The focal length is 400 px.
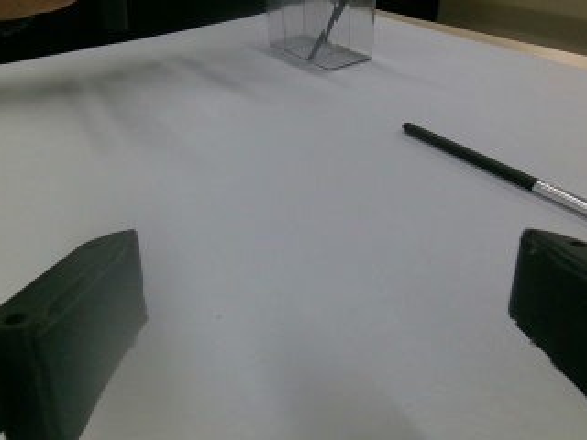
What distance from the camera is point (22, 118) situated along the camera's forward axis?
14.22 inches

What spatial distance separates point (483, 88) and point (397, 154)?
0.137m

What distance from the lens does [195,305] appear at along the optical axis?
18.0cm

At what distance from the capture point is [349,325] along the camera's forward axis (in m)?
0.167

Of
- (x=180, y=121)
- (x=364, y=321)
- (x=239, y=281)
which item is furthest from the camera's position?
(x=180, y=121)

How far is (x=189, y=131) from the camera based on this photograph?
1.045 ft

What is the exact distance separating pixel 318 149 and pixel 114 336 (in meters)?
0.224

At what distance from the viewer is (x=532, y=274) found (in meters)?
0.087

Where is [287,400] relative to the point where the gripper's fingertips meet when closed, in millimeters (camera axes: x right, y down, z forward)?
(-10, 56, 30)

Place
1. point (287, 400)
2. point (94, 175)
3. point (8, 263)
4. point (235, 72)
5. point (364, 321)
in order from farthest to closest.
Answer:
1. point (235, 72)
2. point (94, 175)
3. point (8, 263)
4. point (364, 321)
5. point (287, 400)

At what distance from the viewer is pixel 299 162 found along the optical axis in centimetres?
27.0

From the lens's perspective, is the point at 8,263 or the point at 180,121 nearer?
the point at 8,263

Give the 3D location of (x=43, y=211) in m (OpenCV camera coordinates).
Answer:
(-0.156, -0.005, 0.245)

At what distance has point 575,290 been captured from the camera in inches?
3.03

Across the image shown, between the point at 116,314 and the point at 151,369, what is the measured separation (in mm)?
89

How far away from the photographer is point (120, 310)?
3.15 inches

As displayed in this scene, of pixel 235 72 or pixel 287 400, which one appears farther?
pixel 235 72

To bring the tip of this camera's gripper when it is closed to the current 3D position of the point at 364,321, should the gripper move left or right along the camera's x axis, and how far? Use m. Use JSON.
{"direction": "right", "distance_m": 0.022}

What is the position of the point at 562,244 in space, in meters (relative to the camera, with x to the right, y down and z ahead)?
(0.056, 0.005, 0.083)

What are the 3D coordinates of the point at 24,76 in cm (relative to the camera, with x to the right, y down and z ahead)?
(-31.1, -16.6, 45.4)

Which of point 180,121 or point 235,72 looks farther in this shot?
point 235,72

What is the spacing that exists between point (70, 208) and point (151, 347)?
0.130 metres

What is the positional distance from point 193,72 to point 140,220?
0.827 feet

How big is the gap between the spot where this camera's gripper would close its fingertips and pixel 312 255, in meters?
0.089

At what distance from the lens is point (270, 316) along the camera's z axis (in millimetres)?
173

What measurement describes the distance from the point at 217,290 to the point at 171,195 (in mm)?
90

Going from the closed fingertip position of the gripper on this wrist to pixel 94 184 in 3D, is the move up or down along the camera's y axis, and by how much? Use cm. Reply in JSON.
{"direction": "up", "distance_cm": 3.3}
